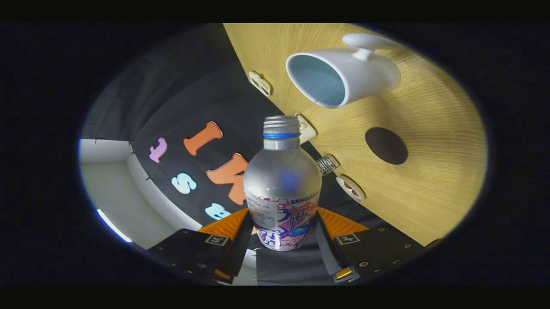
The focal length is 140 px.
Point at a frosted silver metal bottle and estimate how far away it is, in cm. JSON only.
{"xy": [281, 173], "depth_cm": 9.2}
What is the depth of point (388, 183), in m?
0.24
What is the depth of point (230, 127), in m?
0.76
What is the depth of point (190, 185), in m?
0.83
